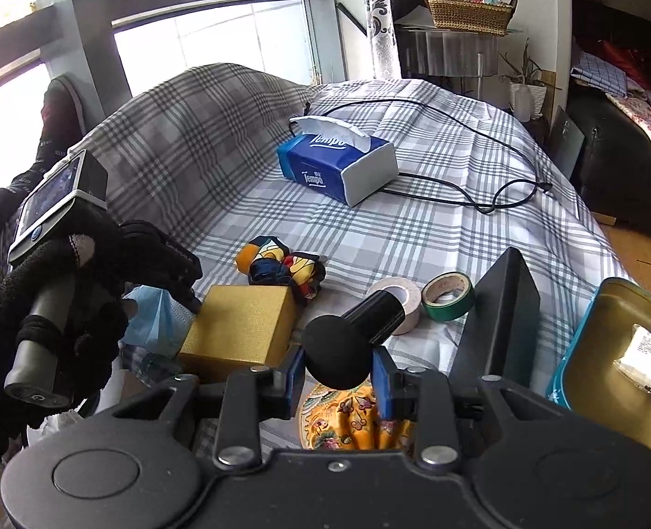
Input: What distance is there between the blue Tempo tissue pack at column 336, row 167 and the spot at pixel column 140, row 296, in m?
Output: Going straight from the blue Tempo tissue pack at column 336, row 167 to the spot at pixel column 140, row 296 covers 0.273m.
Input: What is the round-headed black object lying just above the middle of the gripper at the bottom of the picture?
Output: It looks like a black microphone with a foam cover.
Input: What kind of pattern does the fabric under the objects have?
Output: The fabric has a checked plaid pattern.
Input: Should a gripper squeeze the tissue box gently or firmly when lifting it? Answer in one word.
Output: Gently
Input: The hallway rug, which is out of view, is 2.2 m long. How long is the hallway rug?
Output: The hallway rug is 2.2 m long.
